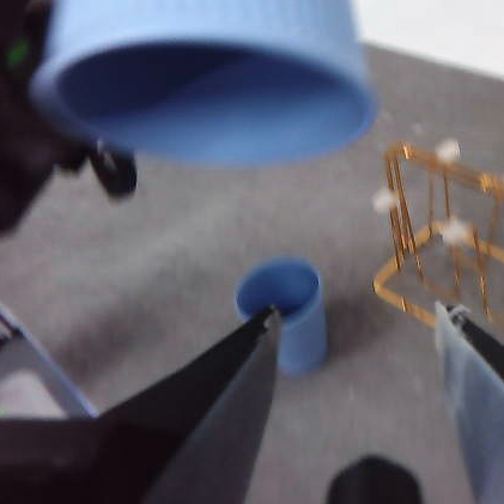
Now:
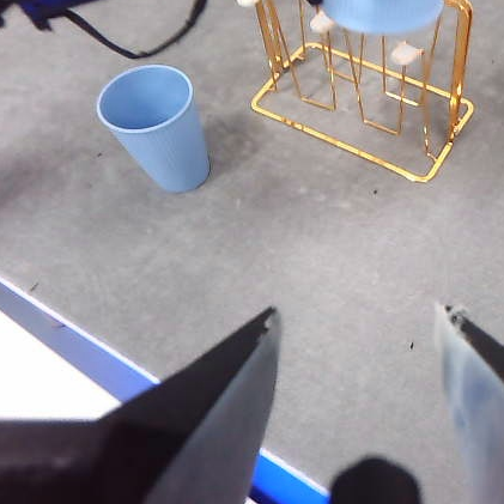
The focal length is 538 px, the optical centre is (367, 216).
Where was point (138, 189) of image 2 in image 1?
hidden
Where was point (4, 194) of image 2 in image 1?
[140, 359]
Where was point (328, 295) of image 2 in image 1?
out of view
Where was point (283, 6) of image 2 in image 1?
[412, 187]
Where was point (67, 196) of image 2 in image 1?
hidden
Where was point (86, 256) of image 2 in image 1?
hidden
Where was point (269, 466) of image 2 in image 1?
out of view
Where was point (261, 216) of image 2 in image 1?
[374, 413]
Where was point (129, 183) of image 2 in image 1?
hidden
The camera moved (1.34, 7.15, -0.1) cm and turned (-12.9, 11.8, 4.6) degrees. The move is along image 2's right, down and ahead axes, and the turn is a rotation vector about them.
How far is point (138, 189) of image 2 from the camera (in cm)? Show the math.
Match in image 1: hidden, so can't triangulate
Depth by eye ≈ 54.9 cm
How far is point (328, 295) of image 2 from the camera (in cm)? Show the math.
Match in image 1: out of view, so can't triangulate
Depth by eye ≈ 48.3 cm
